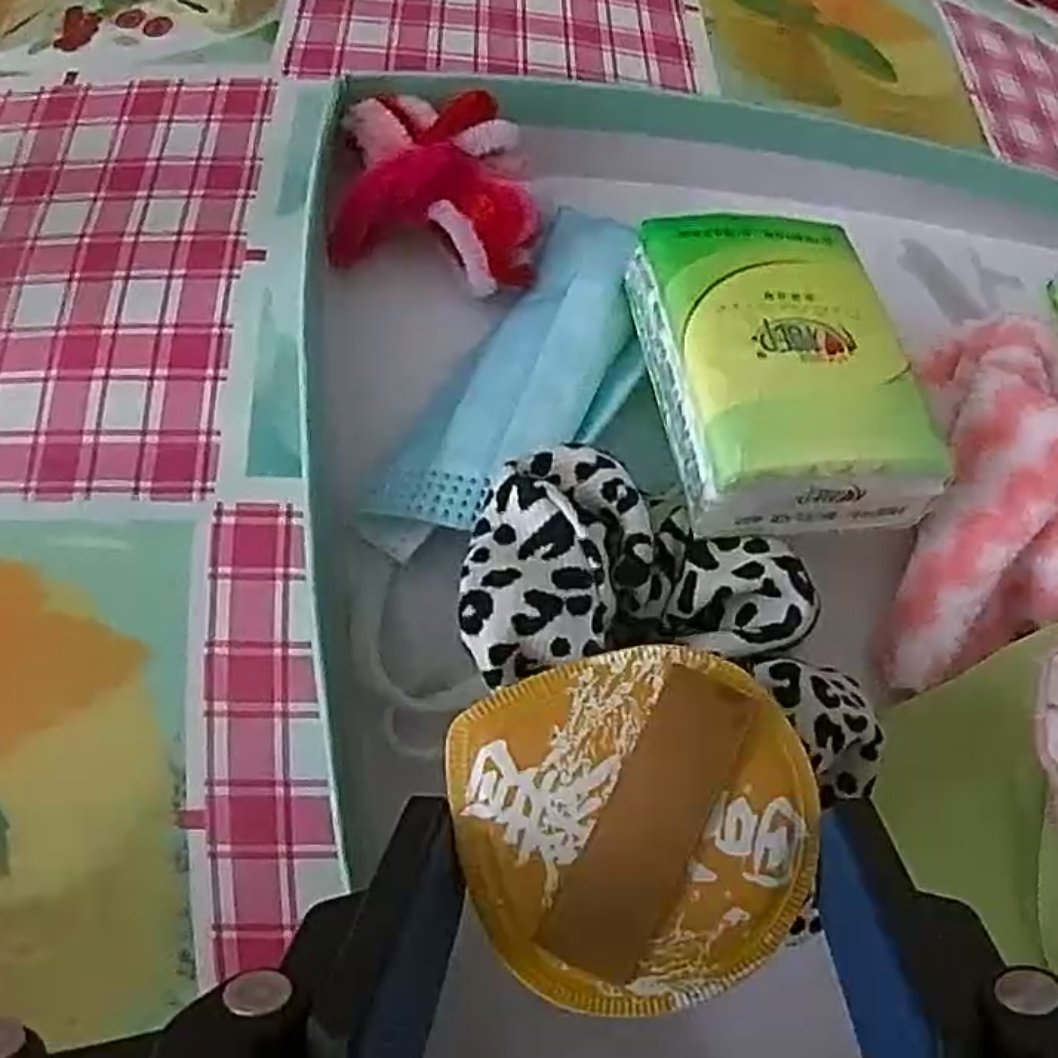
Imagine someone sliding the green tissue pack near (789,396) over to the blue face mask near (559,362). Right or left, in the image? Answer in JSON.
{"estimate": "left"}
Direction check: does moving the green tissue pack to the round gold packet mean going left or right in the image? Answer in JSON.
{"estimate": "left"}
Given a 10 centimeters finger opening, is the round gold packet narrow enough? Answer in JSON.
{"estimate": true}
